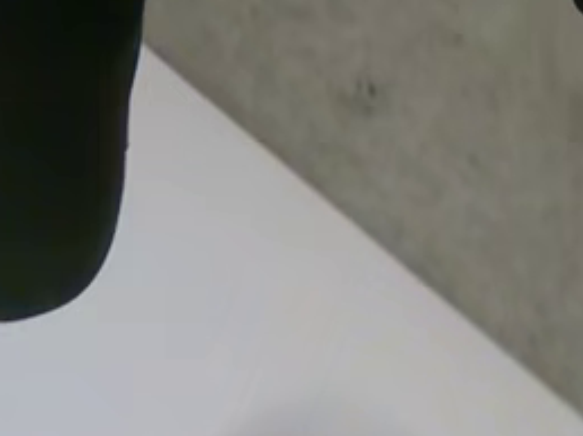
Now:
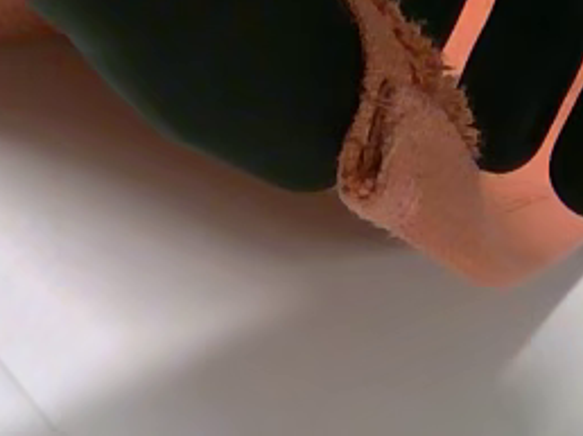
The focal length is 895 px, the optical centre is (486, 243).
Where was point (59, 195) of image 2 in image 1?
out of view
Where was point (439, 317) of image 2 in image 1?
out of view
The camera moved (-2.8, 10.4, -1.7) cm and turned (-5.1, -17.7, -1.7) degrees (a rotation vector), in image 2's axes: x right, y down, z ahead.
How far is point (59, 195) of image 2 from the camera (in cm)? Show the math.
Same point in image 1: out of view, so can't triangulate
Estimated depth ≈ 17.4 cm
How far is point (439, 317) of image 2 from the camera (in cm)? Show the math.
Same point in image 1: out of view, so can't triangulate
Estimated depth ≈ 20.8 cm
